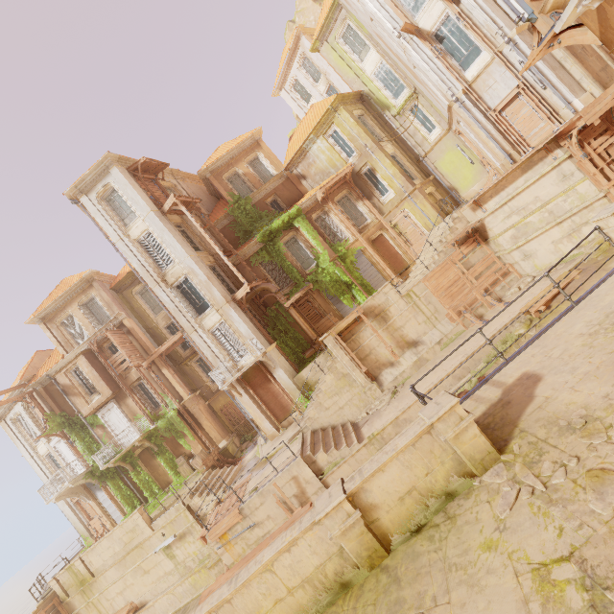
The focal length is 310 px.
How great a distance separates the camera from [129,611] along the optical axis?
17.6 m

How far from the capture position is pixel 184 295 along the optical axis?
2014cm

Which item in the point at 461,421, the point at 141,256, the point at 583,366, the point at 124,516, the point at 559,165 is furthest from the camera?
the point at 124,516

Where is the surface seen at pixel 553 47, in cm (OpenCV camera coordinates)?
(333, -352, 416)

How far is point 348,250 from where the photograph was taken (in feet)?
73.8

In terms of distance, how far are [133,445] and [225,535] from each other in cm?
1238

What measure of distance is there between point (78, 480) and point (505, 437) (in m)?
27.6

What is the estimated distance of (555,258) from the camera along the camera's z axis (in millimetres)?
14867

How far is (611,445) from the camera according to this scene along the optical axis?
385 cm

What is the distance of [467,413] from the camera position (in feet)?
16.5

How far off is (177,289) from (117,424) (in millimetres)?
12094

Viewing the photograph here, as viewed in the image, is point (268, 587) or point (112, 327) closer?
point (268, 587)

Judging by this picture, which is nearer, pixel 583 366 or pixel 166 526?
pixel 583 366

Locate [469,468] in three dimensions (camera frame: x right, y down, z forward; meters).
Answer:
(2.64, 2.62, 4.98)

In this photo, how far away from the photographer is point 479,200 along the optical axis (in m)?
15.7

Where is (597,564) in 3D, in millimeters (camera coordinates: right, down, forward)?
(2838, 2519, 3002)

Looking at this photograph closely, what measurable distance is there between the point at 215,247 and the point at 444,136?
17.6m

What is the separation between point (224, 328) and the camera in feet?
64.4

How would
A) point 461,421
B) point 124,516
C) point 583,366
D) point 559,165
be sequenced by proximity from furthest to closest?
point 124,516 > point 559,165 > point 583,366 > point 461,421

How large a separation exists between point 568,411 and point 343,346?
39.8 feet

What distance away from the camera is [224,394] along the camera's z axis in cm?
2470

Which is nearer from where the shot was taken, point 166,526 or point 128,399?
point 166,526

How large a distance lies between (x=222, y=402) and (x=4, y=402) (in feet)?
48.5
